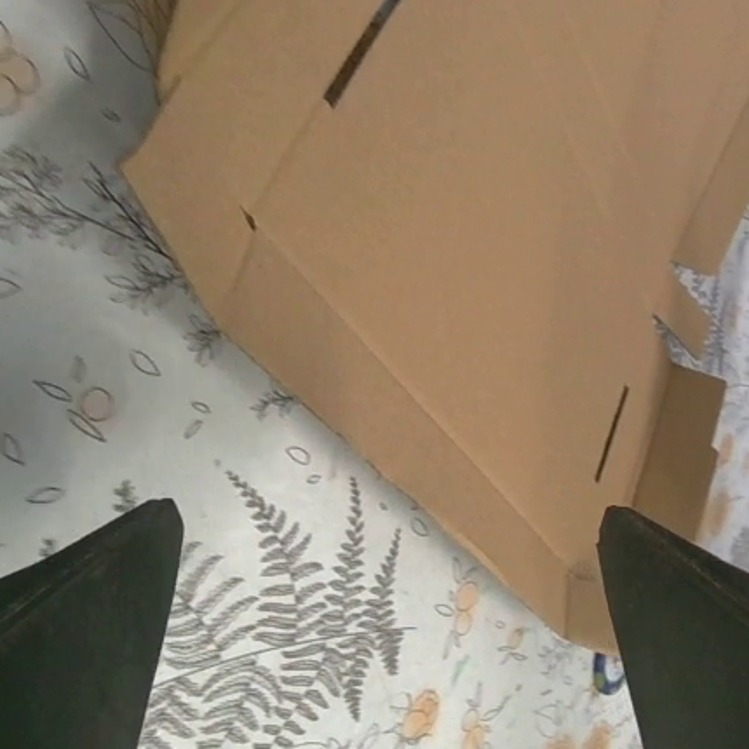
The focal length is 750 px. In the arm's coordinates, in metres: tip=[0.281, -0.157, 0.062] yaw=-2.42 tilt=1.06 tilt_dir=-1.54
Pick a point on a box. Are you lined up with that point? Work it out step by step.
Box: pixel (434, 173)
Where the gripper would land, going straight down: (224, 480)
Error right in the picture ≈ 0.075 m
Error up in the picture ≈ 0.084 m
Picture right, in the arm's axes = (cos(yaw), sin(yaw)) = (cos(-2.42), sin(-2.42)) = (-0.751, -0.661)
Picture up, in the arm's axes = (-sin(yaw), cos(yaw)) = (0.661, -0.751)
Move = error right × picture right + error up × picture up = 0.075 × (-0.751, -0.661) + 0.084 × (0.661, -0.751) = (-0.001, -0.113) m
Target = tip + move = (0.281, -0.157) + (-0.001, -0.113) = (0.280, -0.270) m
Distance to move = √((-0.001)² + (-0.113)²) = 0.113 m
Lined up (within 0.02 m)? 0.113 ≥ 0.02, so no
